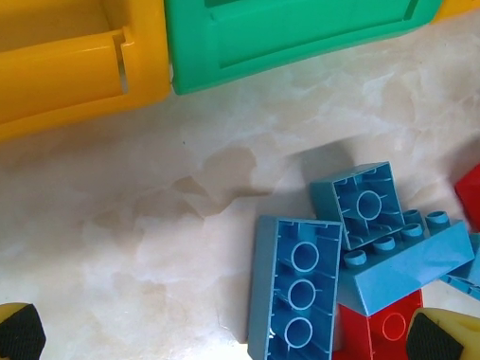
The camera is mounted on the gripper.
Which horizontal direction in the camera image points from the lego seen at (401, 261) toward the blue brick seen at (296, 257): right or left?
left

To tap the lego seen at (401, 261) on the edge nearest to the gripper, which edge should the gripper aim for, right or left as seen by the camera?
left

